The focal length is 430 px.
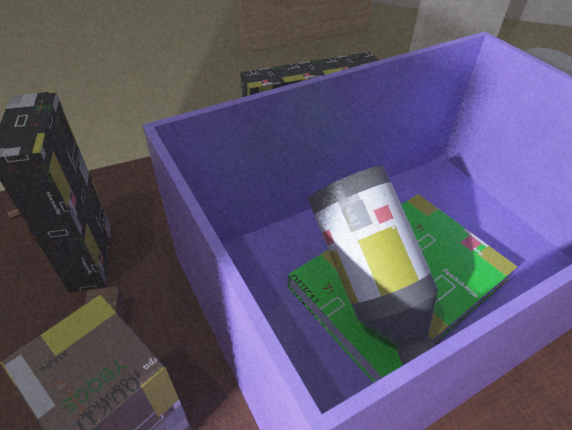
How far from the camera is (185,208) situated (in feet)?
0.961

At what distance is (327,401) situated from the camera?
1.190 feet

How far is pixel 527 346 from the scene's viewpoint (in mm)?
339

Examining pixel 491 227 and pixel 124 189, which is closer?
pixel 491 227

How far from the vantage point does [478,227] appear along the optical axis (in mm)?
499

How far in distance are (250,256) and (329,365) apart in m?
0.142

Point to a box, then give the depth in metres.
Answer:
(98,383), 0.251 metres

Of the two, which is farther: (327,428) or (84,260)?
(84,260)

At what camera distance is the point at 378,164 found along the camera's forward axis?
1.722ft

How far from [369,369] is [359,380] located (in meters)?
0.013

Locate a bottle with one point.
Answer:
(378, 259)

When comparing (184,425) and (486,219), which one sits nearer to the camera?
(184,425)

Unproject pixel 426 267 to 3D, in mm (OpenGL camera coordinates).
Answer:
(111, -41, -341)

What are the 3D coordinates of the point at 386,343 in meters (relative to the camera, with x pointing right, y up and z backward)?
(0.087, -0.110, -0.375)

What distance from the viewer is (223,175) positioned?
1.349ft

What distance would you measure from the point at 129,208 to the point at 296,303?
0.234 m

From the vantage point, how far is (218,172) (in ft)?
1.330

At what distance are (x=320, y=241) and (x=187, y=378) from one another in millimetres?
196

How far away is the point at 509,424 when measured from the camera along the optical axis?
0.355 meters
